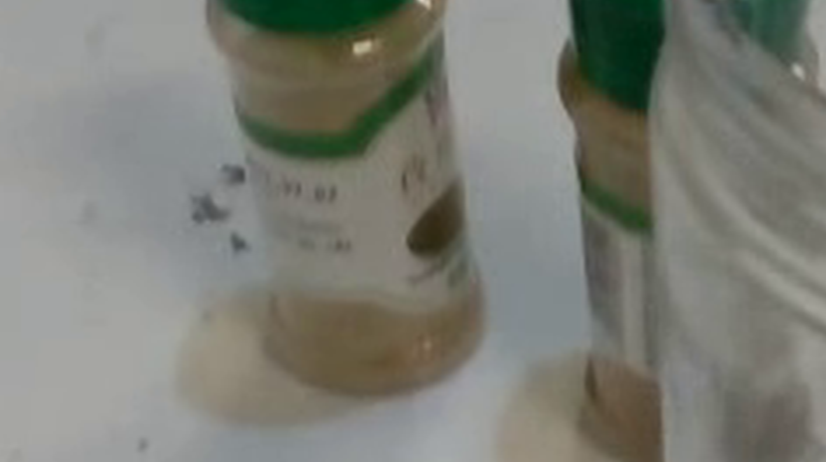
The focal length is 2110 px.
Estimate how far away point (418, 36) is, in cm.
33.1
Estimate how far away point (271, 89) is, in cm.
32.9
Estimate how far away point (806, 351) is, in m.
0.16
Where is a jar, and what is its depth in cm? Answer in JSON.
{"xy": [327, 1], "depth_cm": 31.8}
